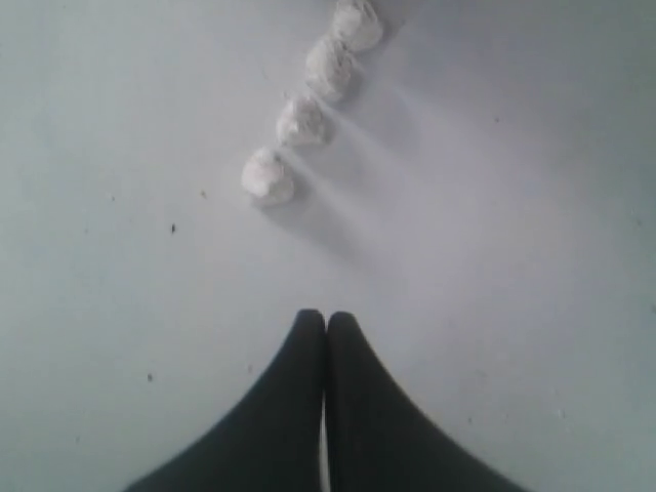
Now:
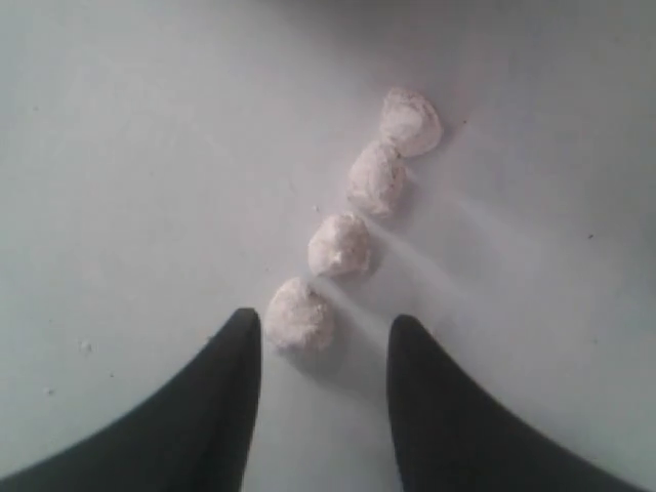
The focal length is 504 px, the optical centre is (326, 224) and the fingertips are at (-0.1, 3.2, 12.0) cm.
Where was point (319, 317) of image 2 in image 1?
[281, 176]
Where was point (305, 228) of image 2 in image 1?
[273, 108]
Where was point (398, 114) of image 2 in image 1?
[344, 12]
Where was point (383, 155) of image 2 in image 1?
[332, 46]
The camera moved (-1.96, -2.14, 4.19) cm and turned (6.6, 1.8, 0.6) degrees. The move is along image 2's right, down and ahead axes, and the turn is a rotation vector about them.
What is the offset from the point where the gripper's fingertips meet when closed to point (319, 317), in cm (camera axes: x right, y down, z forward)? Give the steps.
In image 1: (281, 176)
Lens distortion: small
Corrected for the turn = (281, 176) rotated by (-6.6, -1.8, -0.6) degrees = (265, 235)
Disparity in y = 235 - 317 = -82 px
Pixels from centre = 235 - 224 = 11 px
Depth = (focal length × move down - pixels from centre × move ahead) / disparity = (504 × (-2.14) - 11 × 4.19) / (-82) = (-1078.56 - 46.09) / (-82) = -1124.65 / (-82) = 13.7 cm
Right of the camera = (x - centre x) × depth / focal length = (319 - 326) × 13.7 / 504 = -0.2 cm
Down from the camera = (y - centre y) × depth / focal length = (317 - 224) × 13.7 / 504 = 2.5 cm
Offset = (right, down, depth) - fingertips = (-0.2, 2.5, 13.7) - (-0.1, 3.2, 12.0) = (-0.1, -0.7, 1.7) cm
Would closing now pinch that exact spot? no
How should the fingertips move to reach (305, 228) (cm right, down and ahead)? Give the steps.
In image 1: (273, 108)
Lens distortion: small
Corrected for the turn = (273, 108) rotated by (-6.6, -1.8, -0.6) degrees = (257, 168)
Disparity in y = 168 - 228 = -60 px
Pixels from centre = 168 - 224 = -56 px
Depth = (focal length × move down - pixels from centre × move ahead) / disparity = (504 × (-2.14) - (-56) × 4.19) / (-60) = (-1078.56 - (-234.64)) / (-60) = -843.92 / (-60) = 14.1 cm
Right of the camera = (x - centre x) × depth / focal length = (305 - 326) × 14.1 / 504 = -0.6 cm
Down from the camera = (y - centre y) × depth / focal length = (228 - 224) × 14.1 / 504 = 0.1 cm
Offset = (right, down, depth) - fingertips = (-0.6, 0.1, 14.1) - (-0.1, 3.2, 12.0) = (-0.5, -3.1, 2.1) cm
Would closing now pinch that exact spot? no
